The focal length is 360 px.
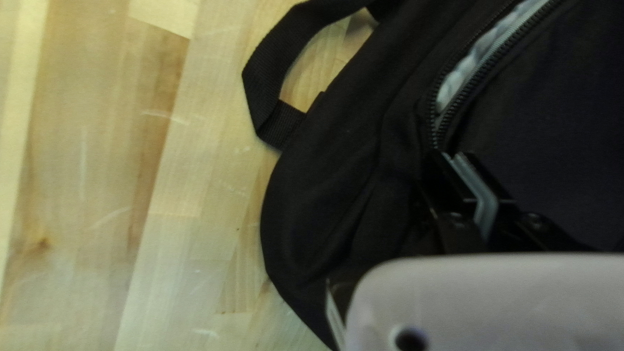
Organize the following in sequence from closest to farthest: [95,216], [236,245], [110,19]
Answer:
[110,19]
[95,216]
[236,245]

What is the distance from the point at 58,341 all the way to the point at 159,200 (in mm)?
95

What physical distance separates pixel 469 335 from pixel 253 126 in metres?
0.168

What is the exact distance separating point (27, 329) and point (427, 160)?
0.219 metres

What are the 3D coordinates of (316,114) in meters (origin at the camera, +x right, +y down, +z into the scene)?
(0.003, -0.035, 0.210)

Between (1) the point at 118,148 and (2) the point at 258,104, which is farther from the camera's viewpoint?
(2) the point at 258,104

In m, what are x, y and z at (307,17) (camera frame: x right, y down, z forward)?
(-0.002, -0.089, 0.204)

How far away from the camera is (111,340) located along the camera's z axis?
0.212 meters

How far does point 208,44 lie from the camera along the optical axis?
186mm

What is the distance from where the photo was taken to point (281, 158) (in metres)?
0.212

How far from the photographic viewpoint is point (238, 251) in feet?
0.777

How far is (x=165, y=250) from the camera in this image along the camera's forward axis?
211 millimetres

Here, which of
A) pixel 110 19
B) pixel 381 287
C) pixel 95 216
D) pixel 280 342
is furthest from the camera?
pixel 280 342

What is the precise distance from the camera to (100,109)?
0.560 ft

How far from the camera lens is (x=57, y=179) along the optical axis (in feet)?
0.561

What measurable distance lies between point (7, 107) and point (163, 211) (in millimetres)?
84

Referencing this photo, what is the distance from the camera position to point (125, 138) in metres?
0.180

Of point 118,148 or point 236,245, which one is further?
point 236,245

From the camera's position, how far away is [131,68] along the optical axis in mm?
172

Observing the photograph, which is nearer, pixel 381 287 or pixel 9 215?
pixel 381 287

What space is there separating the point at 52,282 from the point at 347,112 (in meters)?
0.180

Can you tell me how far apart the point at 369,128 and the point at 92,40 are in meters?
0.144

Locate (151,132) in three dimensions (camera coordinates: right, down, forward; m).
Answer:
(-0.082, -0.022, 0.186)
